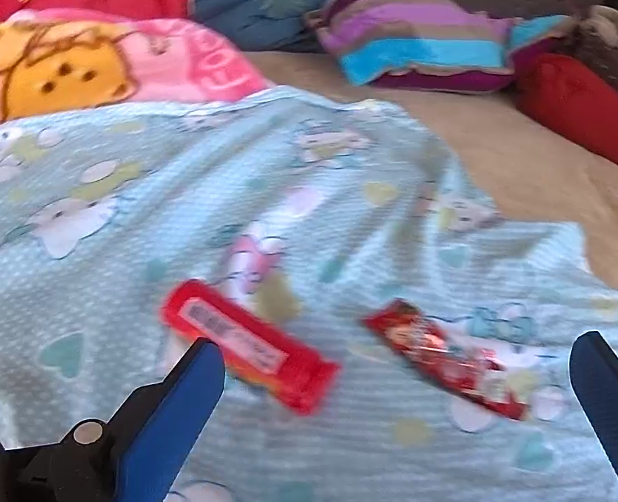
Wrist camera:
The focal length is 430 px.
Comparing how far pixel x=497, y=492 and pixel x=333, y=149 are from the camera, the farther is pixel x=333, y=149.
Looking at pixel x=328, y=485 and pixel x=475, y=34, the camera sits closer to pixel x=328, y=485.
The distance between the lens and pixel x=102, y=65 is 38.3 cm.
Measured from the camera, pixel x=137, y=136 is 36.6 cm away.
